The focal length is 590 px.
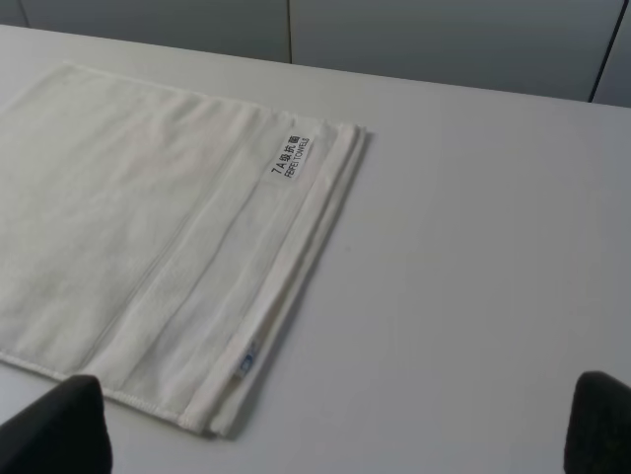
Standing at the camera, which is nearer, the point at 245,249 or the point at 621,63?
the point at 245,249

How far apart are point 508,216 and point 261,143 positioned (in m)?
0.245

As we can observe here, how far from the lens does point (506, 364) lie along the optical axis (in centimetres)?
42.4

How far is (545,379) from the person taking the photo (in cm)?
41.5

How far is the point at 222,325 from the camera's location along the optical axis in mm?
447

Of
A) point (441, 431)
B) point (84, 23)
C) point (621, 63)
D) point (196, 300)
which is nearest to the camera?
point (441, 431)

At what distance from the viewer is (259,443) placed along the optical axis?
0.388m

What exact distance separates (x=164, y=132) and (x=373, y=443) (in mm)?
376

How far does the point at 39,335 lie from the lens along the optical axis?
0.445 m

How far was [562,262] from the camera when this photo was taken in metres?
0.486

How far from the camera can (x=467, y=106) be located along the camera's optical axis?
2.069 feet

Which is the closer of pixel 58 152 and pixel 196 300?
pixel 196 300

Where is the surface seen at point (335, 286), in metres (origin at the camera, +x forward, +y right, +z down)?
(0.473, 0.018, 0.036)

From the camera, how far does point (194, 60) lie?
697 mm

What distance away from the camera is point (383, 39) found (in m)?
0.809

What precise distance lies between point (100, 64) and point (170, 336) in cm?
39.6

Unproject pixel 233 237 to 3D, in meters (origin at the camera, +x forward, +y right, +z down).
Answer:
(0.508, -0.069, -0.003)

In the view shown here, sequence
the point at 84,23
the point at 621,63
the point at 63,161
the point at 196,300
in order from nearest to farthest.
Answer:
the point at 196,300 < the point at 63,161 < the point at 621,63 < the point at 84,23

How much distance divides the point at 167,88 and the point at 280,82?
12.5cm

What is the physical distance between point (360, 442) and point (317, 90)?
400 millimetres

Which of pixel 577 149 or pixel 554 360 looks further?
pixel 577 149

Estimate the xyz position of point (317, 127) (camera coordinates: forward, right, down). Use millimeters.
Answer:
(609, 4, -116)

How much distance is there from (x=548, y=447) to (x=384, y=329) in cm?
13.3
